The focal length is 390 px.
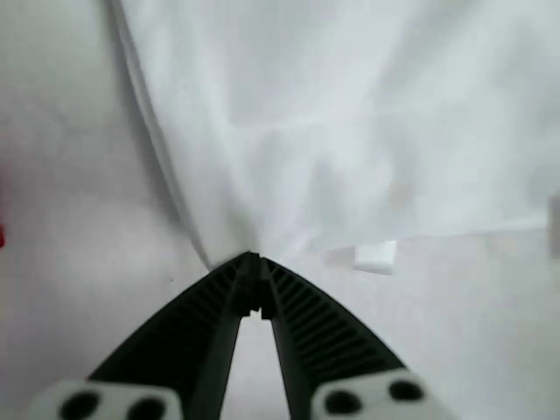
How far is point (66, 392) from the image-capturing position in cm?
7.3

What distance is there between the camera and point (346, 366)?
0.084 metres

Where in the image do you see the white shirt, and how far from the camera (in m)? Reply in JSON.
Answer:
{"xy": [351, 114], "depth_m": 0.133}

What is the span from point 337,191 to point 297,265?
3.4cm

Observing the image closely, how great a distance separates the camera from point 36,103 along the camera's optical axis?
130 mm

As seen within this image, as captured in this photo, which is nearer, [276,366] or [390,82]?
[390,82]

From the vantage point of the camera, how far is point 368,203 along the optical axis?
0.142 m

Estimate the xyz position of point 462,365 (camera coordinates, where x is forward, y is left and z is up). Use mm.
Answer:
(174, -80, -68)

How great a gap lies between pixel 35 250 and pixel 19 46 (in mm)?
73

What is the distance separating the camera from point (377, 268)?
0.508 feet

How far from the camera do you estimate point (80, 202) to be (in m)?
0.143

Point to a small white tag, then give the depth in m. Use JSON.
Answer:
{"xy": [376, 256], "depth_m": 0.153}

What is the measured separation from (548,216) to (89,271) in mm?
175

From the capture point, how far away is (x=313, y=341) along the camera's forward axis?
0.093 metres

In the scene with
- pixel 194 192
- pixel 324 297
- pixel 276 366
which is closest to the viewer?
pixel 324 297

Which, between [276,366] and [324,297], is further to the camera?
[276,366]

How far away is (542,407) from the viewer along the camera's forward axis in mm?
184

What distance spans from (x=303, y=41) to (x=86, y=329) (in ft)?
0.462

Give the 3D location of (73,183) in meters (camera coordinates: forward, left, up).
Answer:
(0.140, 0.073, 0.009)
